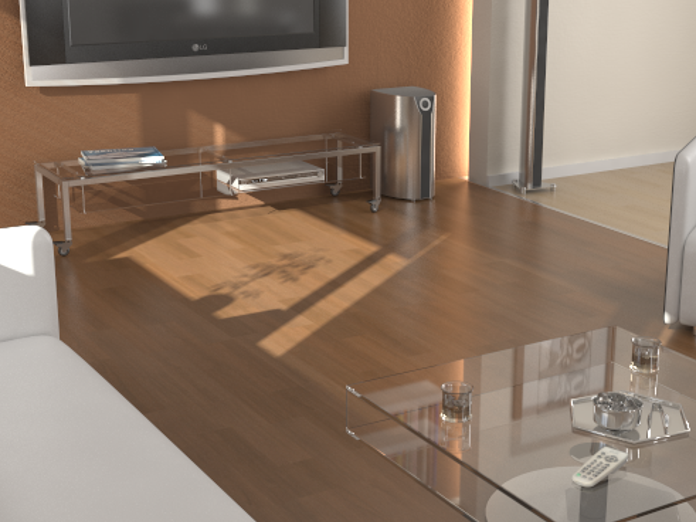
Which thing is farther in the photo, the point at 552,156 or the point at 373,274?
the point at 552,156

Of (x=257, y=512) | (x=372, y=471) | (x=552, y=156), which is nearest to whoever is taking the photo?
(x=257, y=512)

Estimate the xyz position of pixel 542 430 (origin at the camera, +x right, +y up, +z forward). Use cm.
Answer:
(45, -40, 292)

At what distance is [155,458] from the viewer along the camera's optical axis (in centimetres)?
260

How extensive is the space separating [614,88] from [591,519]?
4.77 meters

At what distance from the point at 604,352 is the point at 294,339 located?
1324mm

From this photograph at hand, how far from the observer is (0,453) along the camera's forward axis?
2.65m

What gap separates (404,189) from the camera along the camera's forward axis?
20.7 feet

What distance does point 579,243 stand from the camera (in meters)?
5.58

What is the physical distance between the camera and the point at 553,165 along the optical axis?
22.5 feet

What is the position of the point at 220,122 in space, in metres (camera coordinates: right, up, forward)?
(-0.61, 0.66, 6.07)

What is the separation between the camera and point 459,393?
2943 millimetres

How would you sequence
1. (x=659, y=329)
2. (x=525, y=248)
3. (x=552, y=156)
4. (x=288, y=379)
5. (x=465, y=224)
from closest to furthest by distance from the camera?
(x=288, y=379) < (x=659, y=329) < (x=525, y=248) < (x=465, y=224) < (x=552, y=156)

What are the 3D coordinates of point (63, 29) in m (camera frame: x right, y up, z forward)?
(-1.23, 1.00, 5.49)

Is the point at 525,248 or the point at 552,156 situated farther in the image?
the point at 552,156

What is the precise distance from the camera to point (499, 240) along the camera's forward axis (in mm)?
5622

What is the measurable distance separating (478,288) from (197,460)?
5.87 feet

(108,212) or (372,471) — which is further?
(108,212)

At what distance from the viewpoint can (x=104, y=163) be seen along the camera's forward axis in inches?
216

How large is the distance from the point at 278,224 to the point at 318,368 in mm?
1844

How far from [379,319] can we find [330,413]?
0.87 meters

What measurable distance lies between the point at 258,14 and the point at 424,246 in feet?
4.54

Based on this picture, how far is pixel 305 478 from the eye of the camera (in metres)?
3.36
